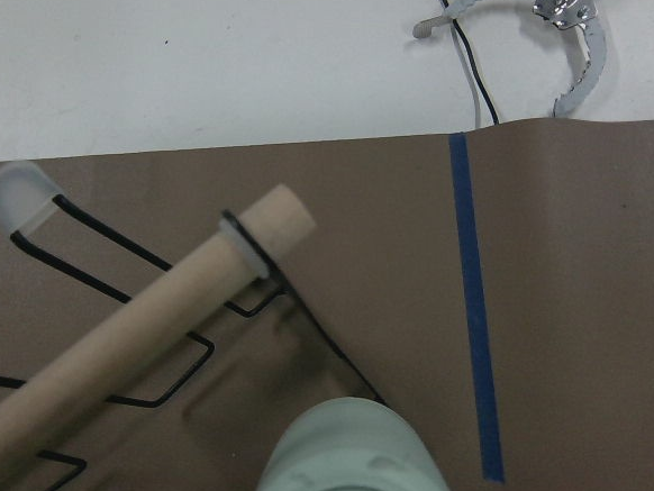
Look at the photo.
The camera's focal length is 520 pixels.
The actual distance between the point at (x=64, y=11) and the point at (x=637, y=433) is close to 48.7 centimetres.
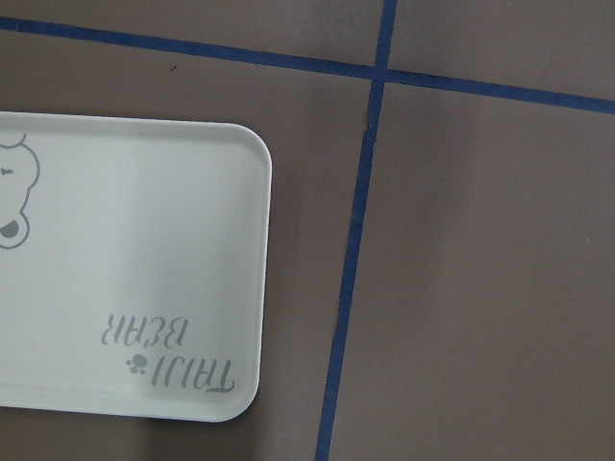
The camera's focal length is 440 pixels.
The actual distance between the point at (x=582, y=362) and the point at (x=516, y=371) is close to 5.2 centimetres.
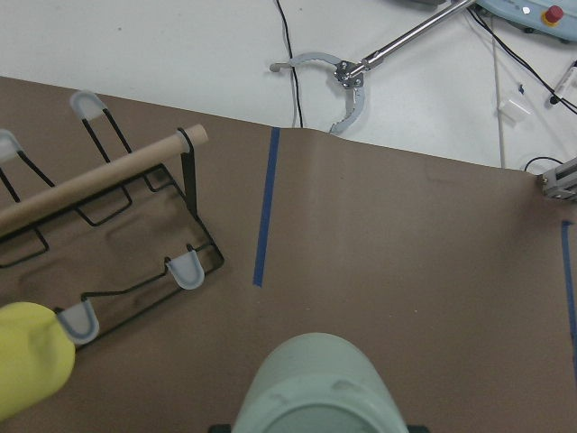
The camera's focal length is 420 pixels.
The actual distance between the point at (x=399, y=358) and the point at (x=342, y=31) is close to 47.3 centimetres.
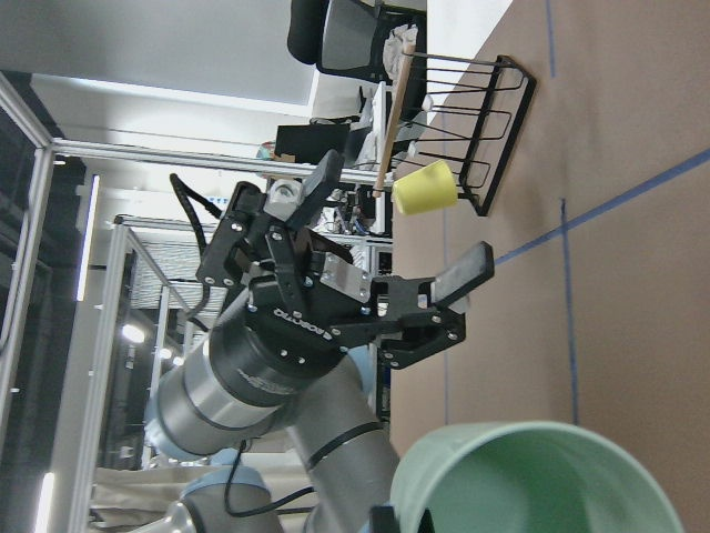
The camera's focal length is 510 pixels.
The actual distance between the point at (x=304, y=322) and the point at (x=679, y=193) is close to 28.1 centimetres.
